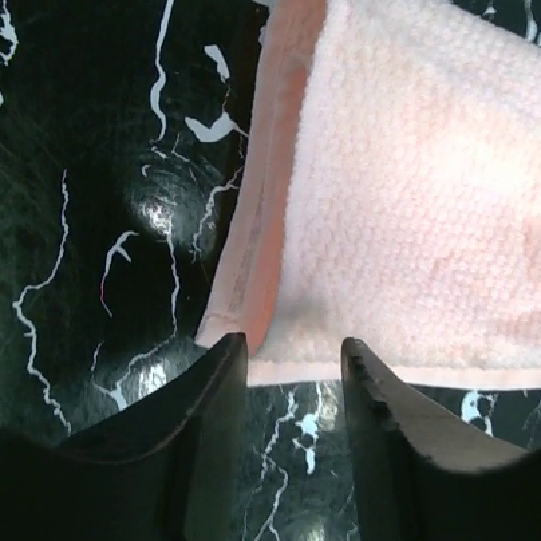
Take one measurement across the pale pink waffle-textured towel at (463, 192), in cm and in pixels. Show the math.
Actual span ≈ 14.4 cm
Edges: (461, 387), (466, 12)
Span in pixels = √((466 − 461)² + (387 − 12)²) = 375 px
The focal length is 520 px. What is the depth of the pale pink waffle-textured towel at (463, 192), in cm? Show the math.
Depth = focal length × actual span ÷ span in pixels = 520 × 14.4 ÷ 375 = 20.0 cm
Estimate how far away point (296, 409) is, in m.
0.204
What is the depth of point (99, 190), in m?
0.156
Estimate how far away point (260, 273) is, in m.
0.169
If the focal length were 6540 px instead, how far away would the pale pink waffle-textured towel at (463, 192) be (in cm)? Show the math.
Depth = focal length × actual span ÷ span in pixels = 6540 × 14.4 ÷ 375 = 251.1 cm
